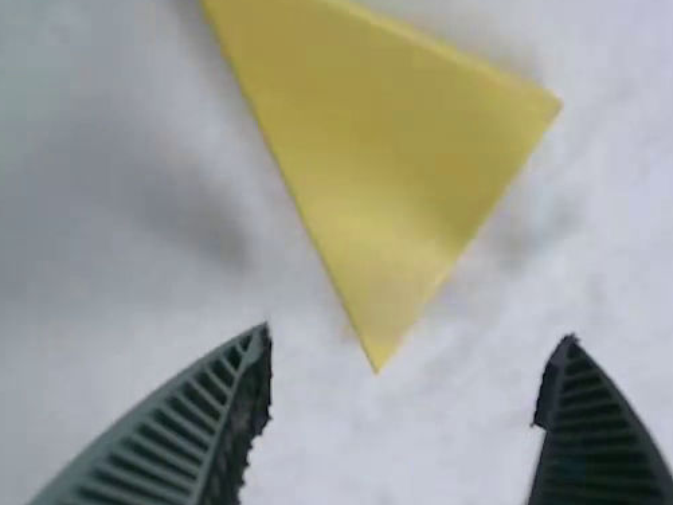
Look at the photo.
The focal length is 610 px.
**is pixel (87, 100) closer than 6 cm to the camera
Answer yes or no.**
no

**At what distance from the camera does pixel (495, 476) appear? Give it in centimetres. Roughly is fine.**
17

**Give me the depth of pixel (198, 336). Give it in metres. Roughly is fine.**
0.14

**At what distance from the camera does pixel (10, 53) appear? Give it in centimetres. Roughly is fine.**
11

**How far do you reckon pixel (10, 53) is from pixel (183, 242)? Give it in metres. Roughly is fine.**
0.05

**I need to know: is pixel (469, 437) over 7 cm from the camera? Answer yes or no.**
yes

